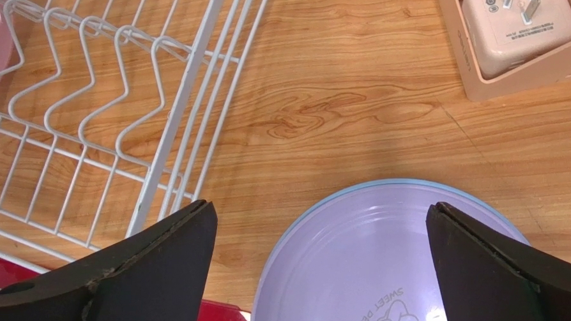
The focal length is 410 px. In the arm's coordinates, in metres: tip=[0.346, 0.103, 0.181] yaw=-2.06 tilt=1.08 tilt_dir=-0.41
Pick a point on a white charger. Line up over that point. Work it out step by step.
White charger: pixel (517, 9)
Going straight down, the gripper lands at: (351, 229)
Error right in the image ≈ 0.109 m
Error up in the image ≈ 0.132 m
Image right, in the arm's axes = (cos(yaw), sin(yaw)) = (cos(-2.06), sin(-2.06)) = (-0.470, -0.883)
Image up, in the arm's axes = (-sin(yaw), cos(yaw)) = (0.883, -0.470)
Move = error right × image right + error up × image up = 0.109 × (-0.470, -0.883) + 0.132 × (0.883, -0.470) = (0.065, -0.158) m
Target = tip + move = (0.346, 0.103) + (0.065, -0.158) = (0.411, -0.055) m
Length of the move = √(0.065² + (-0.158)²) = 0.171 m
Lined up before the move (within 0.02 m)? 0.171 ≥ 0.02, so no
